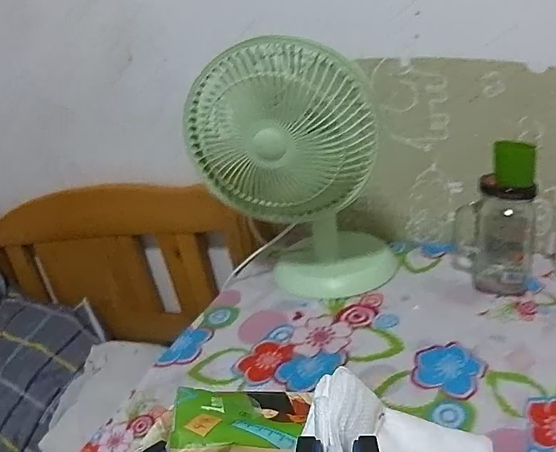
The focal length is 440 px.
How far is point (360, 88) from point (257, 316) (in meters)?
0.29

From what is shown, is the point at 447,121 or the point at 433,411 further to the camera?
the point at 447,121

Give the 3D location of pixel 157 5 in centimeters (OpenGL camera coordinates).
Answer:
(-21.2, 39.2, -67.2)

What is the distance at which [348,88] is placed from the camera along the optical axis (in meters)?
0.42

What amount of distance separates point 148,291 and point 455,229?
63.1 centimetres

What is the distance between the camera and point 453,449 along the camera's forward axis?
0.13 m

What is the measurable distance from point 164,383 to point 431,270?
0.38 meters

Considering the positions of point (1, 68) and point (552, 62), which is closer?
point (552, 62)

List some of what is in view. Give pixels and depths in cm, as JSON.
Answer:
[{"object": "white paper roll", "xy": [436, 450], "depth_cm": 12.8}, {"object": "green cap", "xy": [515, 165], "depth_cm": 43.7}, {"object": "white tissue", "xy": [344, 415], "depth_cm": 12.1}, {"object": "green desk fan", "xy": [288, 158], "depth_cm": 44.5}]

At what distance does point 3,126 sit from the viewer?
94.5 cm

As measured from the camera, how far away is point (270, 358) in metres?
0.45

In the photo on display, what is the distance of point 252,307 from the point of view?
555mm

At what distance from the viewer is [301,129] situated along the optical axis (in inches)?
16.95

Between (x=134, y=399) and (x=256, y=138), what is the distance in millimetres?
298

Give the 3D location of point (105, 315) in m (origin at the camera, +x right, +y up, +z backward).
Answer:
(-0.424, -0.197, -0.998)

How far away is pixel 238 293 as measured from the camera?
59.7 cm

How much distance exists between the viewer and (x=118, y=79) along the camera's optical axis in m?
0.76

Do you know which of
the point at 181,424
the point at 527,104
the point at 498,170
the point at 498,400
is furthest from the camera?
the point at 527,104
